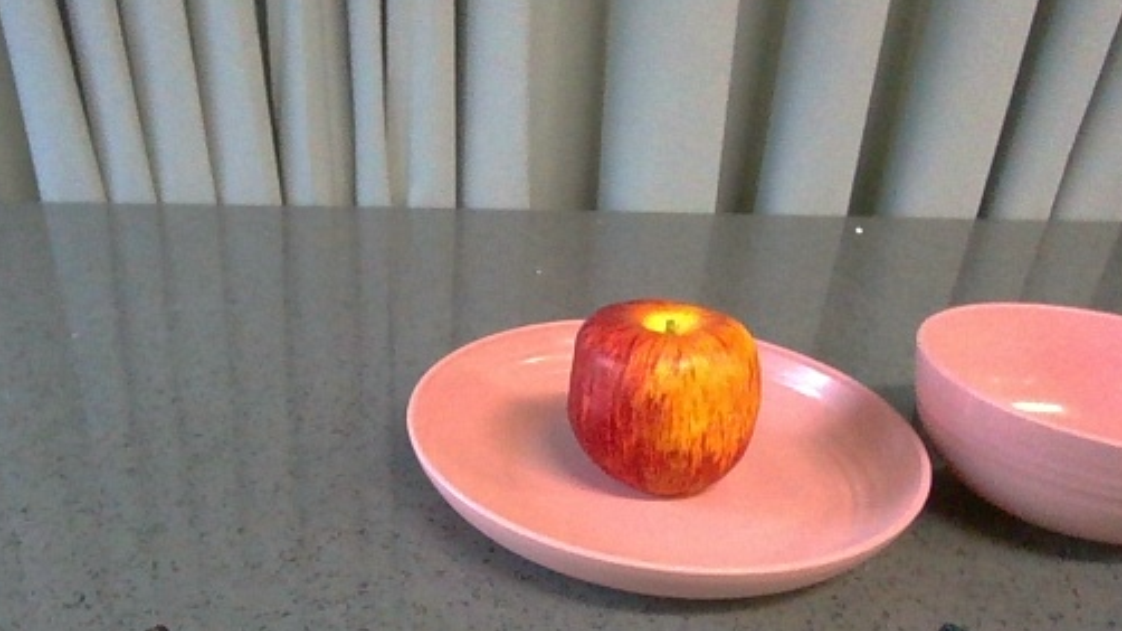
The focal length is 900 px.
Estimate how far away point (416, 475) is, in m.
0.353
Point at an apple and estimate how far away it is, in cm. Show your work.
Location: (664, 388)
Opposite edges: (647, 493), (679, 304)
Apparent span = √((679 - 647)² + (493 - 304)²) = 192 px
Physical span ≈ 6.8 cm
Depth = focal length × physical span / apparent span = 900 × 6.8 / 192 = 31.9 cm
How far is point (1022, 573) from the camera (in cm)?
30.4
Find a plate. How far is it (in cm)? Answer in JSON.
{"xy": [828, 484], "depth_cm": 33.9}
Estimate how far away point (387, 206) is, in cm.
72.3
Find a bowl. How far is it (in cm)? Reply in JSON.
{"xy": [1087, 410], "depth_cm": 38.1}
